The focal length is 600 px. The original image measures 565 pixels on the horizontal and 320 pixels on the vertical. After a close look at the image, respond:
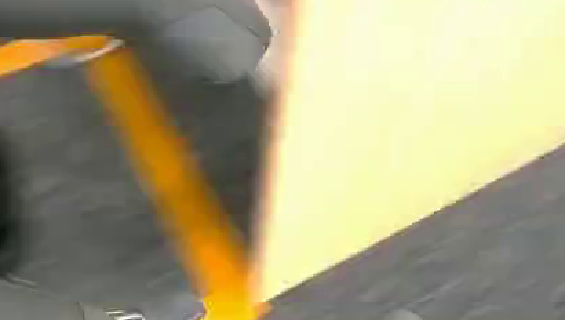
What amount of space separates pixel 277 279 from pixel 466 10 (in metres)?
0.381

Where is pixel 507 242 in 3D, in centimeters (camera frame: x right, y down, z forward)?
(31.0, 11.3, 82.5)

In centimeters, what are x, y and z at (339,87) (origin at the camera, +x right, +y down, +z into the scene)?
(4.2, -5.3, 44.4)

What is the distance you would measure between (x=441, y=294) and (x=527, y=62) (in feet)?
1.058

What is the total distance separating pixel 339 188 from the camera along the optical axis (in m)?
0.591

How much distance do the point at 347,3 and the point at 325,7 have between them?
0.018 metres

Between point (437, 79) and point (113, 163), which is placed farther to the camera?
point (113, 163)

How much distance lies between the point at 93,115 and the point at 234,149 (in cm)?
21.5

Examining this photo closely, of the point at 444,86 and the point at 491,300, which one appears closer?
the point at 444,86

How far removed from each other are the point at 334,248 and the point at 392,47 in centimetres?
34.7

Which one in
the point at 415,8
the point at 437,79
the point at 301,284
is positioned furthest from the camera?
the point at 301,284

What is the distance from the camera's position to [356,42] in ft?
1.340

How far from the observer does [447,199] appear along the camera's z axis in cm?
82.7

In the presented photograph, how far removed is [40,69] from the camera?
90.4 cm

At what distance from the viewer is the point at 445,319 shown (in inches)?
29.63

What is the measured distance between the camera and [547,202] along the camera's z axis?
34.36 inches

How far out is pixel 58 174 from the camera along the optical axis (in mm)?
816

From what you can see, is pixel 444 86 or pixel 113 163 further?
pixel 113 163

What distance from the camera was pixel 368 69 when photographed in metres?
0.445

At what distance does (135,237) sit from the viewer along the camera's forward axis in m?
0.785

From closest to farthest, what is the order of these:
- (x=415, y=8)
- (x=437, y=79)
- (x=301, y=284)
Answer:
(x=415, y=8), (x=437, y=79), (x=301, y=284)

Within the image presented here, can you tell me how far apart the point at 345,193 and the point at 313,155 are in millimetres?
120

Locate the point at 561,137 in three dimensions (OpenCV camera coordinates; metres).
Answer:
(0.408, -0.033, 0.880)
